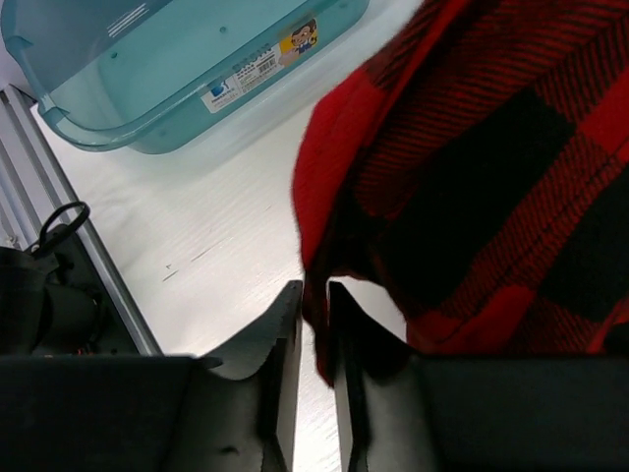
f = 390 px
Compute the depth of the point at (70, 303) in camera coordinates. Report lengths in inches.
About 12.9 inches.

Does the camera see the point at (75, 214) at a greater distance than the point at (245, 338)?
Yes.

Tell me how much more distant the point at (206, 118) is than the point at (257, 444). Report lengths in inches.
The point at (206, 118) sits 12.3 inches further back.

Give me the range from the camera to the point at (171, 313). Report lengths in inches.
14.1 inches, roughly.

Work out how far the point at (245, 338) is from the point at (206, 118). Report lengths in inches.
Around 13.0 inches, point to point.

